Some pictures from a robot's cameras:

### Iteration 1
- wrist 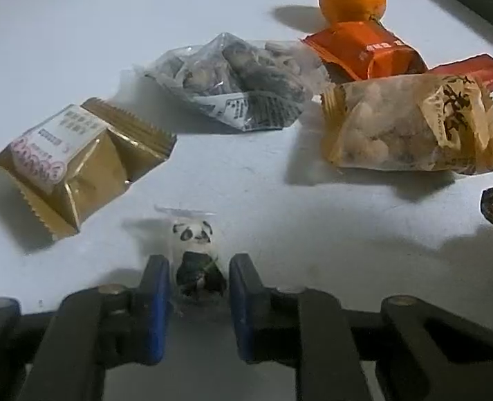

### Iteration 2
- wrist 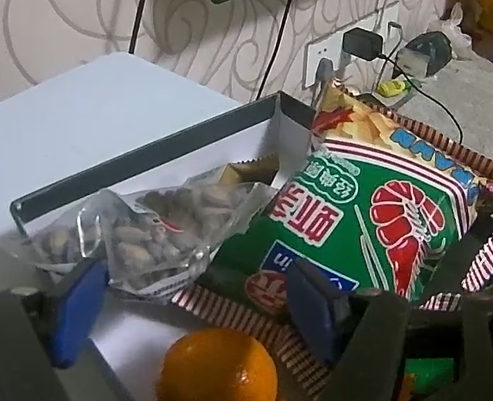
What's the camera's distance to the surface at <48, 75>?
Approximately 0.528 m.

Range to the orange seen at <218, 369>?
I'd estimate 0.165 m.

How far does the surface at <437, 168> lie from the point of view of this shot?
That's 0.191 m.

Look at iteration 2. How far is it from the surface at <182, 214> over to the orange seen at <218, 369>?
0.072 m

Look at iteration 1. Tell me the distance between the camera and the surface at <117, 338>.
The depth is 0.102 m.

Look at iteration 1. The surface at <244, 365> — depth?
Roughly 0.157 m from the viewpoint.

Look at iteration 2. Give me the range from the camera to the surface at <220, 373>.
Around 0.164 m.

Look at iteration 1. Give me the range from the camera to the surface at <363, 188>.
It's roughly 0.217 m from the lens.

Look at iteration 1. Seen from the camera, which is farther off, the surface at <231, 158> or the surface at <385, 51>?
My answer is the surface at <385, 51>.

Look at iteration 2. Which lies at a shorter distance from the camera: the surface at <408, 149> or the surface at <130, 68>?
Should be the surface at <408, 149>.

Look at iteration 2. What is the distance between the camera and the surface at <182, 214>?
0.212 m.

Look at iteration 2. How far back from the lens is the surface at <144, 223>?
The surface at <144, 223> sits about 0.197 m away.

